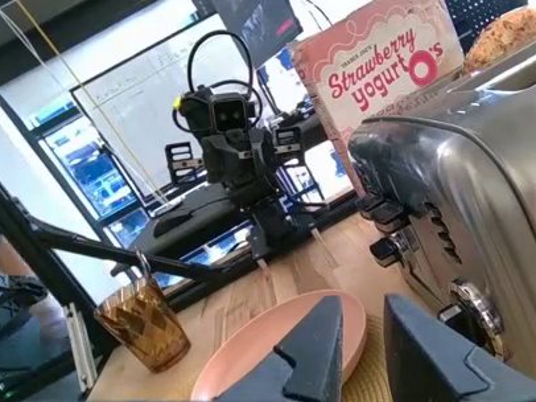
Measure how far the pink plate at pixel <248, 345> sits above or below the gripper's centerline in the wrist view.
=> 8.7in down
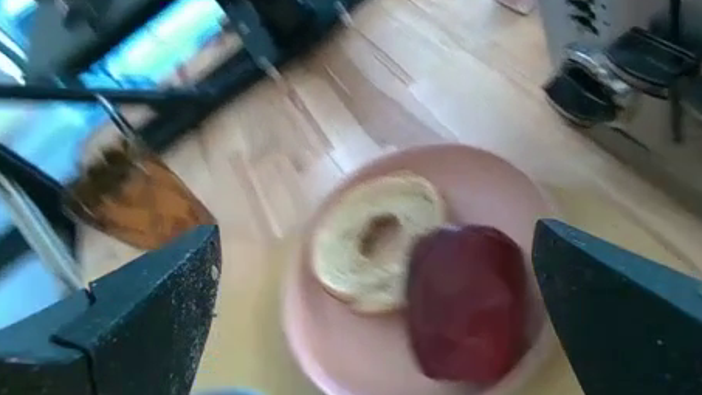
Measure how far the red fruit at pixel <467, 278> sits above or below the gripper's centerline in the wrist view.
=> 3.7in down
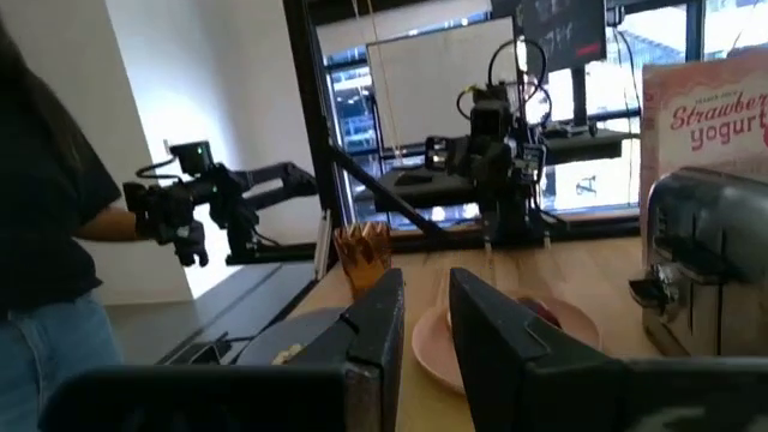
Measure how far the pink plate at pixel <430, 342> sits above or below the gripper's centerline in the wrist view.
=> 9.3in down
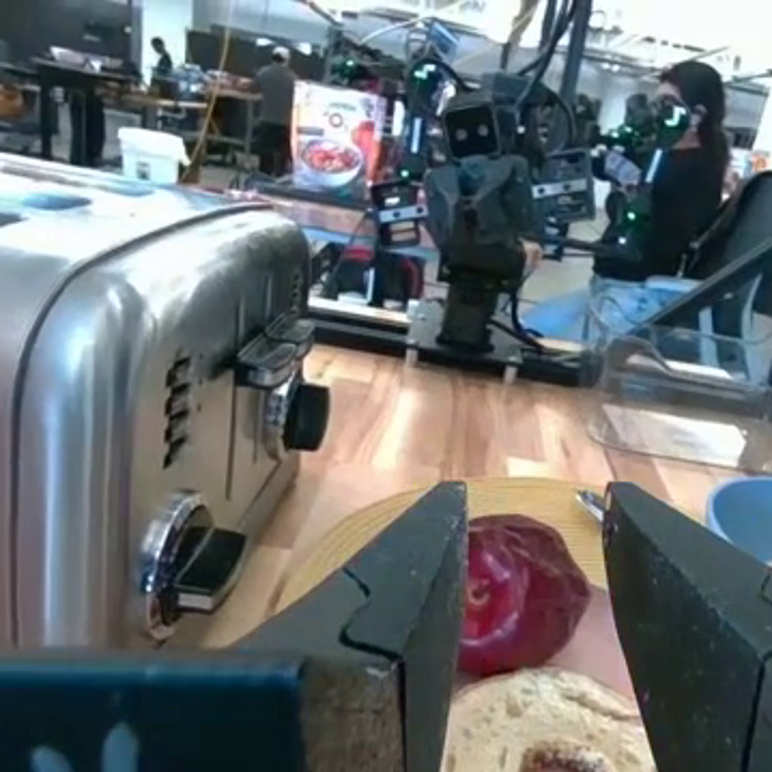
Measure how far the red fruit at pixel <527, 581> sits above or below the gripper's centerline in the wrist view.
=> 4.8in down
